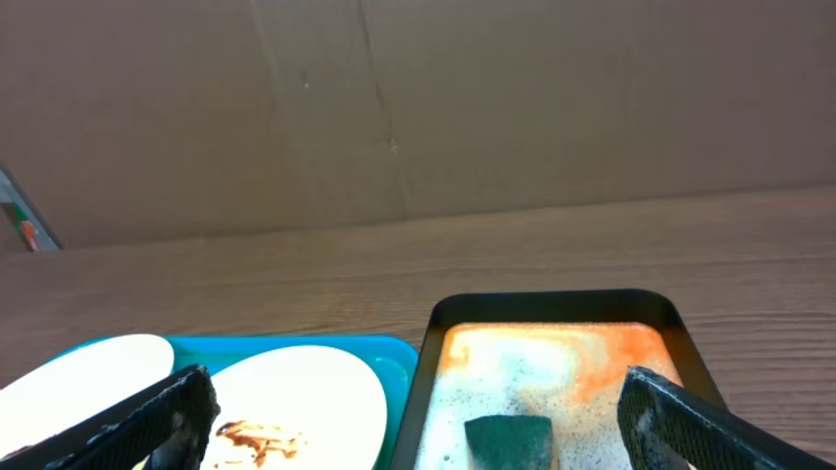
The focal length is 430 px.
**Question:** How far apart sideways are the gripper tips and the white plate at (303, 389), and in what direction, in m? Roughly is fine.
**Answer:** left by 0.10

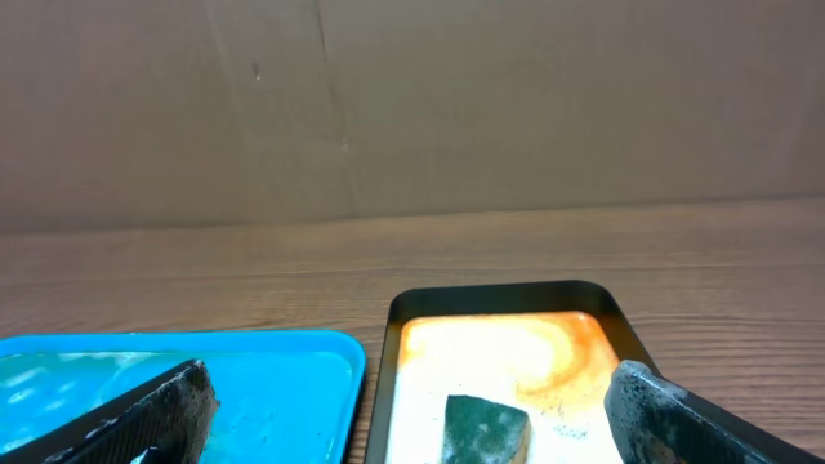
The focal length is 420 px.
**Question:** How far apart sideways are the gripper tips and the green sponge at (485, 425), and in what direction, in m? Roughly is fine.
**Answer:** right by 0.05

